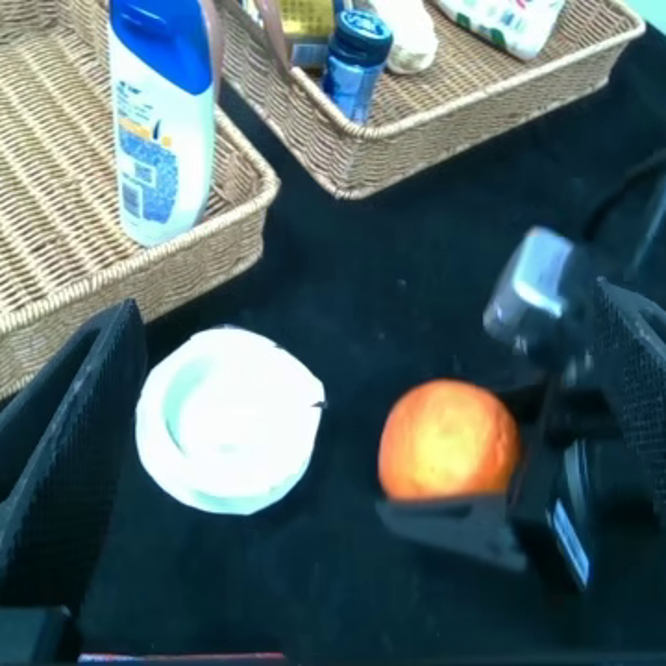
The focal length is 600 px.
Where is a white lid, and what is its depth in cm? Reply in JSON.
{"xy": [228, 415], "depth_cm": 34.4}
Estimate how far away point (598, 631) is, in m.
0.337
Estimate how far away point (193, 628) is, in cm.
30.0
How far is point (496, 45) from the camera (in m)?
0.607
